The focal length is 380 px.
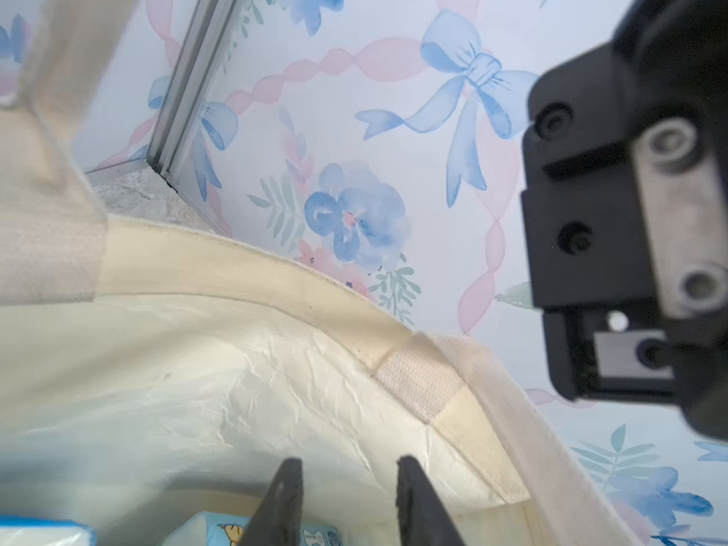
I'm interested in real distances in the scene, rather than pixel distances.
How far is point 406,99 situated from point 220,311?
13.71 inches

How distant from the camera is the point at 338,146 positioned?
47.6 cm

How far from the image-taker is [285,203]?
21.53 inches

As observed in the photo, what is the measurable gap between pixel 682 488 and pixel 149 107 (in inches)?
33.23

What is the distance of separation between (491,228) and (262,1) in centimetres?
36.9

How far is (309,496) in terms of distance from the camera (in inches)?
10.86

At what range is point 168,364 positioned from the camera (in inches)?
7.00

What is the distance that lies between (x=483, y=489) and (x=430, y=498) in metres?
0.14

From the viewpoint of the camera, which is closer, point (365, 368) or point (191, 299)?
point (191, 299)

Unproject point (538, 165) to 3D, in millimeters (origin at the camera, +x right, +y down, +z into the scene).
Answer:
(39, -23, 86)

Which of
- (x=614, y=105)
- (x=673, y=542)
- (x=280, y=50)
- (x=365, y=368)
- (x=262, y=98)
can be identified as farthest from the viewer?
(x=673, y=542)

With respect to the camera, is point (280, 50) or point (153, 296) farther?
point (280, 50)

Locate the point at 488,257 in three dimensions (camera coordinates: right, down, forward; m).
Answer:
(0.151, -0.018, 0.467)

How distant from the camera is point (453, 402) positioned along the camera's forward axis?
181 mm

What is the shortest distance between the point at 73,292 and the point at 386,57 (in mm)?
392

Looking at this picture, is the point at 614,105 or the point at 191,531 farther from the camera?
the point at 191,531

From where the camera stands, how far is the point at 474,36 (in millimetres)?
373

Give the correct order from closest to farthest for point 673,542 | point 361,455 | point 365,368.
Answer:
1. point 365,368
2. point 361,455
3. point 673,542

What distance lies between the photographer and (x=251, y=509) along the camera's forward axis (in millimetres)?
296

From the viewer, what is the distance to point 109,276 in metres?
0.12

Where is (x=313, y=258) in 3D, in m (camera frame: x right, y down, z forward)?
(-0.078, -0.020, 0.569)

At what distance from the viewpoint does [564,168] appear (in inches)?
3.25

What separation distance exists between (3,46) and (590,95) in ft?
1.43
